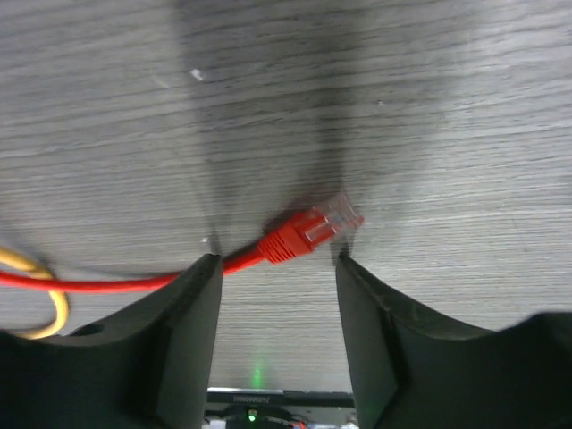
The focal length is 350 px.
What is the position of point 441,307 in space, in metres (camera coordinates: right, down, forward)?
(0.078, 0.046, 0.178)

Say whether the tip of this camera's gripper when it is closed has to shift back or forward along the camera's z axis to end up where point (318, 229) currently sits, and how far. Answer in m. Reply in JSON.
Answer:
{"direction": "back", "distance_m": 0.022}

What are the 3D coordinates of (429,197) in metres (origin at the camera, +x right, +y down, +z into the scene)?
(0.049, -0.007, 0.119)

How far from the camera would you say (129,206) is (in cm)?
13.5

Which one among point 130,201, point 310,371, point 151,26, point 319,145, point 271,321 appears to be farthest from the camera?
point 310,371

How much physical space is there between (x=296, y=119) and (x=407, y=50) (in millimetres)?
33

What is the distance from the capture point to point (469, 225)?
0.129 m

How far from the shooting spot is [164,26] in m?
0.083

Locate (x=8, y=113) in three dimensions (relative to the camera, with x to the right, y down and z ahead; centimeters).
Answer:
(-8.5, -3.1, 10.5)

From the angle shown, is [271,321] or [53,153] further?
[271,321]

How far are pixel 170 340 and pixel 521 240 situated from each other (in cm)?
13.0

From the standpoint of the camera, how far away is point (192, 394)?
0.304 ft

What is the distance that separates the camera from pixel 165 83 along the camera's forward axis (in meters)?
0.094

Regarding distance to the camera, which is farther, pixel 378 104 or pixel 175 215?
pixel 175 215

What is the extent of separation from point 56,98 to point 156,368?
0.083 metres

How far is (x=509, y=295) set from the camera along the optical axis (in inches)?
6.48

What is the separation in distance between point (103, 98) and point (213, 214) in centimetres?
5.4

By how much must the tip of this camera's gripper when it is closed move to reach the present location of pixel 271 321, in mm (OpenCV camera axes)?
(-6, 43, 56)

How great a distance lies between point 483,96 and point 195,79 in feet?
0.248

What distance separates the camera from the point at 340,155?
0.356ft

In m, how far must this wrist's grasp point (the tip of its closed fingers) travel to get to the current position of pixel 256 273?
0.021

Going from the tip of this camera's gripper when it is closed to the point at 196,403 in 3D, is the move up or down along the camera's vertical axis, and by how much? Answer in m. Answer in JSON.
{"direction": "down", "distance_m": 0.034}

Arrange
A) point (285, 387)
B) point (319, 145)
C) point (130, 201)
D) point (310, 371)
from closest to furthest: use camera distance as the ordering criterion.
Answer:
point (319, 145)
point (130, 201)
point (310, 371)
point (285, 387)

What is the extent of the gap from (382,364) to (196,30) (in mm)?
87

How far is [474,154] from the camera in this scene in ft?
0.343

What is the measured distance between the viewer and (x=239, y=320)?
0.208 metres

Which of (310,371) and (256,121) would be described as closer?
(256,121)
